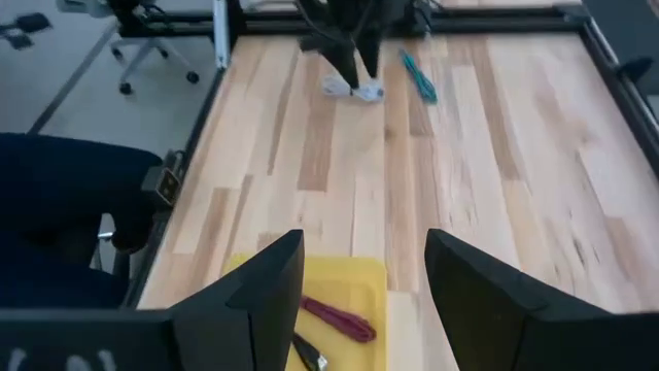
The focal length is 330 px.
Need depth of pixel (477, 321) from the camera. Reply in plain English.
=> The depth at pixel (477, 321) is 7.3 cm.
How much distance separates the camera from pixel (103, 66)? Reply in plain English.
=> Pixel (103, 66) lies at roughly 208.0 cm from the camera.
Between pixel (130, 238) and pixel (327, 247), what's closest to the camera? Reply in plain English.
=> The nearer to the camera, of pixel (130, 238) and pixel (327, 247), is pixel (327, 247).
Report the depth value at pixel (149, 72). Reply in plain English.
=> Measured from the camera, pixel (149, 72) is 201.0 cm away.
